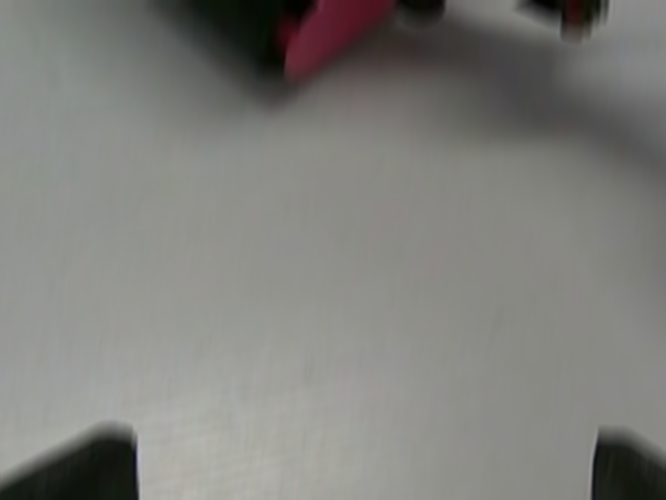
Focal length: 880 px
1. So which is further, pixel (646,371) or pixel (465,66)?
Pixel (465,66) lies farther out.
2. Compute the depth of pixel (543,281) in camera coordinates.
The camera is 44.2 cm from pixel (543,281).
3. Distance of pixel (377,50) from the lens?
The camera is 49.5 cm from pixel (377,50).
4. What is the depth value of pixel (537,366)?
The camera is 41.6 cm from pixel (537,366).
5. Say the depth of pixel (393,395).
I'd estimate 39.5 cm.
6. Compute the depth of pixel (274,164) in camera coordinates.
About 44.6 cm.
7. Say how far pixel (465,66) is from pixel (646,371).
Straight line: 19.7 cm.
